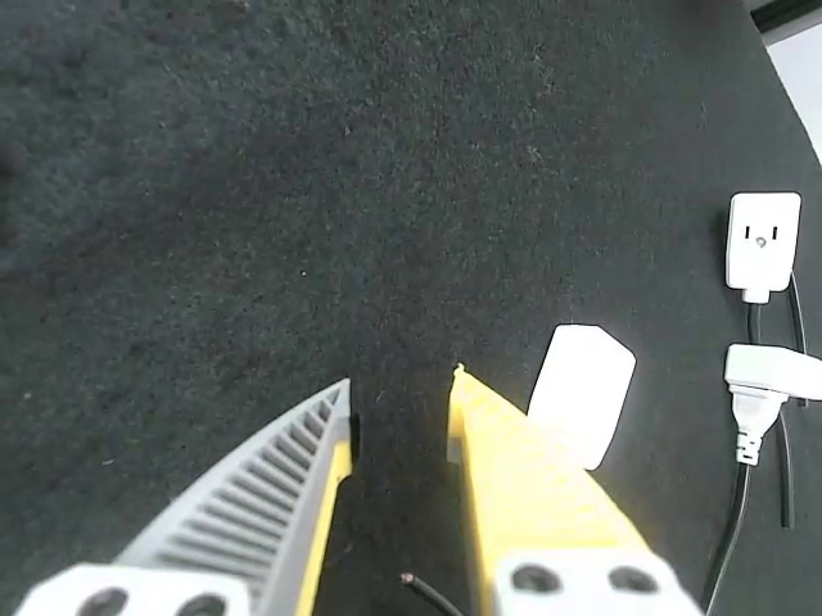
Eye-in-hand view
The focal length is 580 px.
Roughly how long would you say the outlet block at <763, 250> is?

~5.5 centimeters

Depth of the outlet block at <763, 250> from the viewer?

~29.2 centimeters

